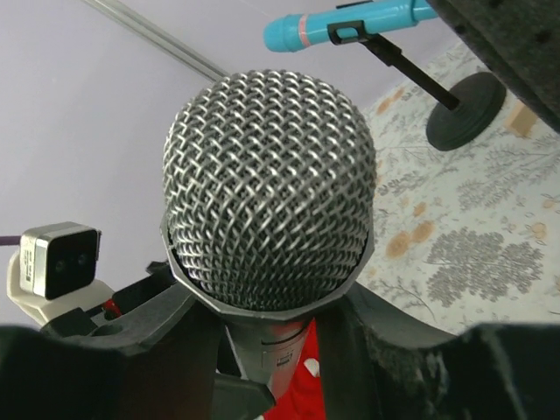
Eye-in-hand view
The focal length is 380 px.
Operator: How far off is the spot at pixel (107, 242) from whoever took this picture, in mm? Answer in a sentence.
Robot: The depth of the spot at pixel (107, 242) is 728 mm.
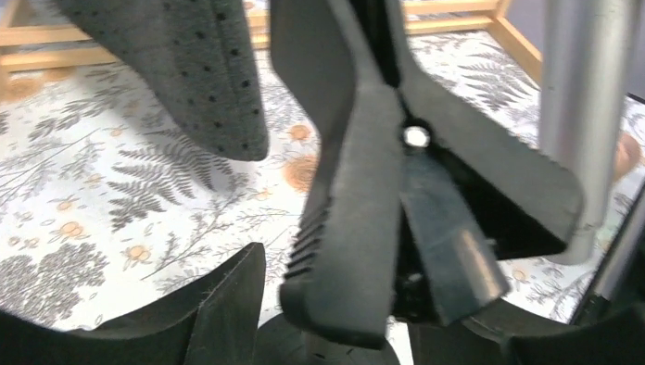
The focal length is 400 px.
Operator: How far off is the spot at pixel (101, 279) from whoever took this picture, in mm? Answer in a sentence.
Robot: The depth of the spot at pixel (101, 279) is 288 mm.
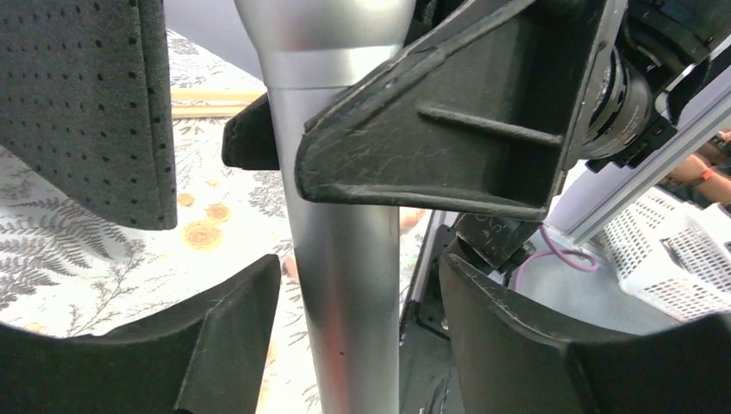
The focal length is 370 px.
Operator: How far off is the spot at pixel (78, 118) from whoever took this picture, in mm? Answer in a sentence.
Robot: The depth of the spot at pixel (78, 118) is 260 mm.
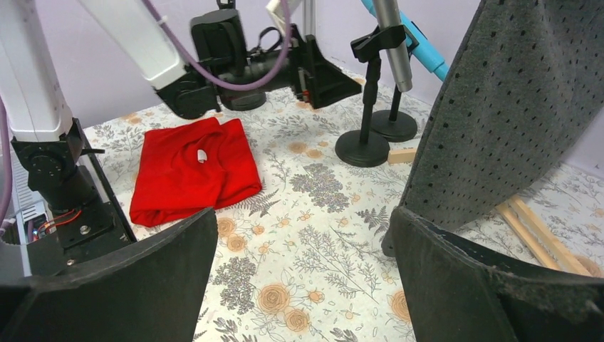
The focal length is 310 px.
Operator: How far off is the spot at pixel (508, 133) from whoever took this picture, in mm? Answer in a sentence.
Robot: The depth of the spot at pixel (508, 133) is 331 mm.
